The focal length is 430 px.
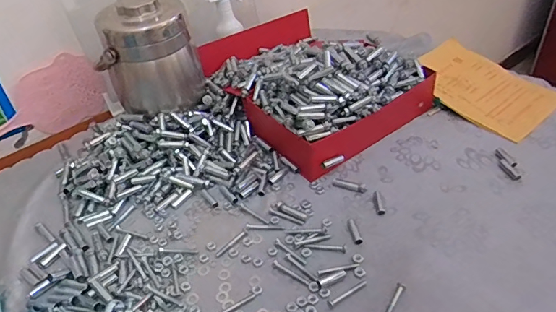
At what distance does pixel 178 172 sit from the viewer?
70.9 cm

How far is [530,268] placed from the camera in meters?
0.54

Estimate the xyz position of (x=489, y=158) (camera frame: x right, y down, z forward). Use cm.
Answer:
(34.4, 0.4, 69.1)

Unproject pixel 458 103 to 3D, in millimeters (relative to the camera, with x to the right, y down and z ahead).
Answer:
(337, -98, 794)

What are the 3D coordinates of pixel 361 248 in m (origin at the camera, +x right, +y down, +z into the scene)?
(0.112, 0.124, 0.573)

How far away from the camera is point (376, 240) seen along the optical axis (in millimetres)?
582

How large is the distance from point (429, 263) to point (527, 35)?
85.62 inches

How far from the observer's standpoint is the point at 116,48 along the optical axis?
2.281ft

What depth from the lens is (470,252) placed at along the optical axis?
0.56 meters

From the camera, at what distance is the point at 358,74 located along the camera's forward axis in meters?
0.69

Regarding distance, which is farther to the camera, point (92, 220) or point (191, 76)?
point (191, 76)

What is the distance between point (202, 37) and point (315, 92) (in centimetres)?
45.0

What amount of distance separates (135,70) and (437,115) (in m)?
0.55

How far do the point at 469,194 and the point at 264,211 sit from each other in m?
0.31

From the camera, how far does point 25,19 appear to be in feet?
2.41

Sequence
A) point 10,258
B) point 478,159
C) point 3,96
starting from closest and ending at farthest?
point 10,258 < point 478,159 < point 3,96

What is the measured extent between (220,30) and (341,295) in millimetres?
631

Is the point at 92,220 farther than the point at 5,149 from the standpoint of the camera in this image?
No

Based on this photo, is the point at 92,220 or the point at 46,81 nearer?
the point at 92,220

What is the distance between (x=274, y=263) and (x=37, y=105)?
1.832 feet

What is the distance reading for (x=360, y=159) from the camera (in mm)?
721

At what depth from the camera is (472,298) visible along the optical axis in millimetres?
511

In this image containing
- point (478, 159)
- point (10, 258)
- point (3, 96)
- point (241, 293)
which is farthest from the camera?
point (3, 96)
